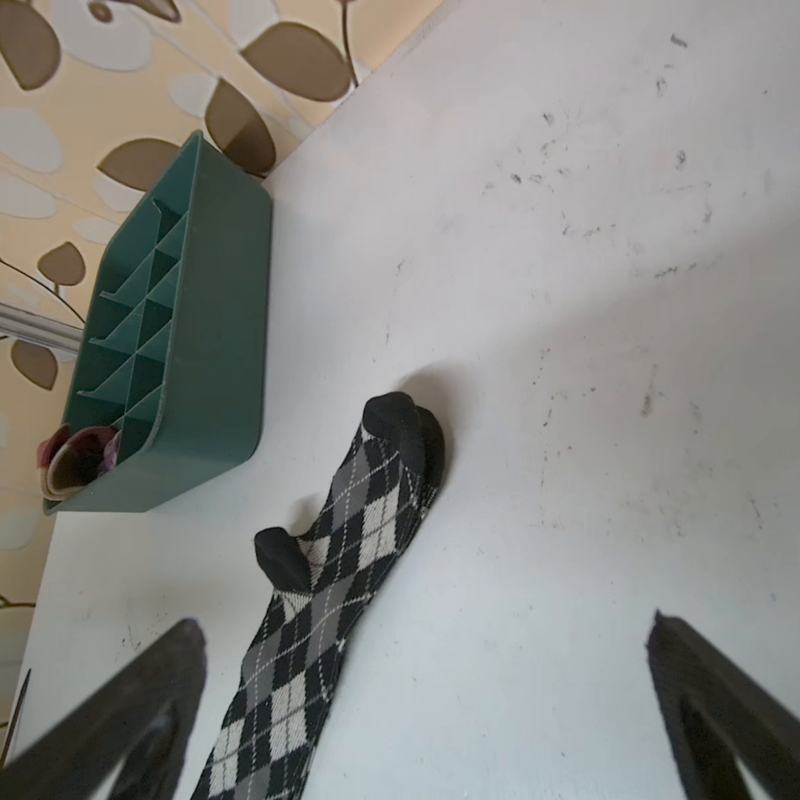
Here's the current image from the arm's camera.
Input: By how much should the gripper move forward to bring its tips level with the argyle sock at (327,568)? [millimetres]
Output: Counting only the direction the gripper points, the argyle sock at (327,568) is ahead of the jaw tips by 135 millimetres.
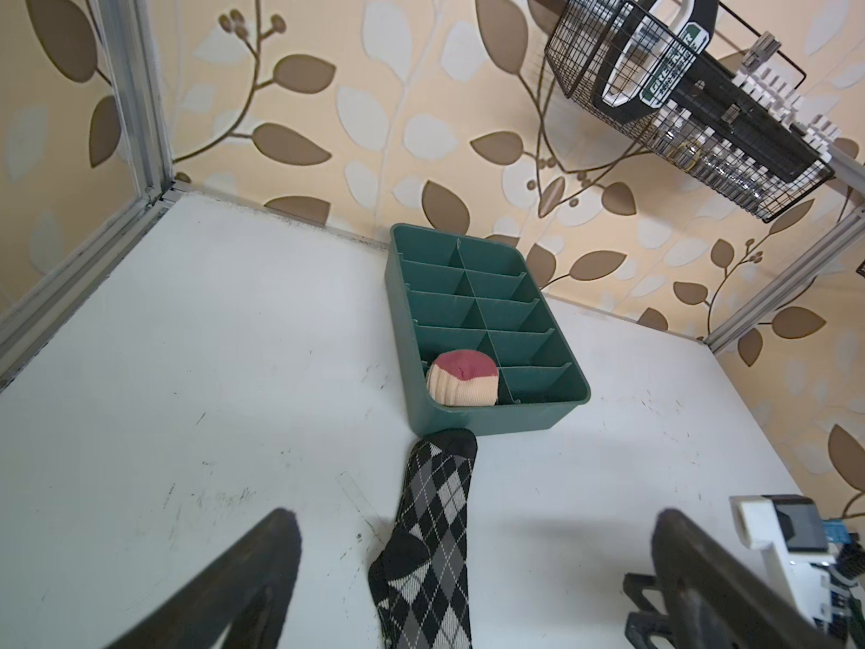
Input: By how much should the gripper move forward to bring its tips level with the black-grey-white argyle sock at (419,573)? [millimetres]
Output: Counting only the direction the gripper points, the black-grey-white argyle sock at (419,573) is ahead of the jaw tips by 142 millimetres.
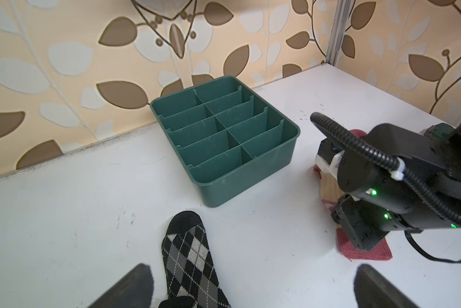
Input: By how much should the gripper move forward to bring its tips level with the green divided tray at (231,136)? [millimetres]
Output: Counting only the direction the gripper points, the green divided tray at (231,136) is ahead of the jaw tips by 356 millimetres.
